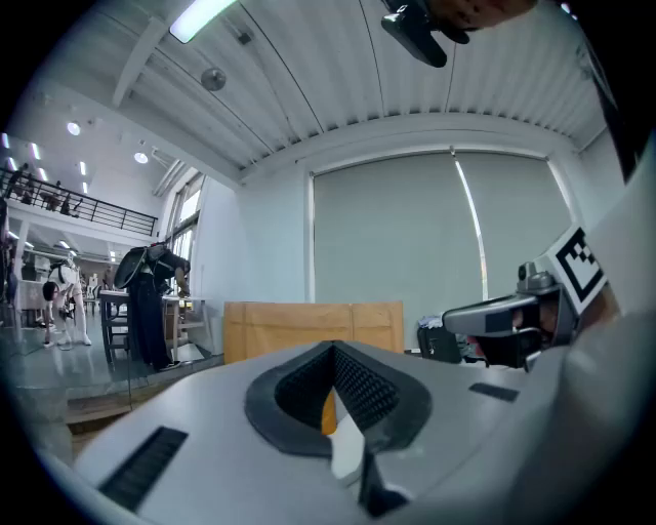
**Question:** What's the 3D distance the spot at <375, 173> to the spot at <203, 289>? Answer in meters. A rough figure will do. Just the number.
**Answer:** 3.08

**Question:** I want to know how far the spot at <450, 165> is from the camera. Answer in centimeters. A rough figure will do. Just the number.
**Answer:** 130

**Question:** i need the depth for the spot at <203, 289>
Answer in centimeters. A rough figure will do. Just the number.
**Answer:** 216

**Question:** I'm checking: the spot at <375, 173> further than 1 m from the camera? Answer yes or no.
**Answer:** Yes

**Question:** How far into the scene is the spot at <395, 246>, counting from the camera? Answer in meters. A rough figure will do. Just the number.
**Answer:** 1.43

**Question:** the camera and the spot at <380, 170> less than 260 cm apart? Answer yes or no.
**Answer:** Yes

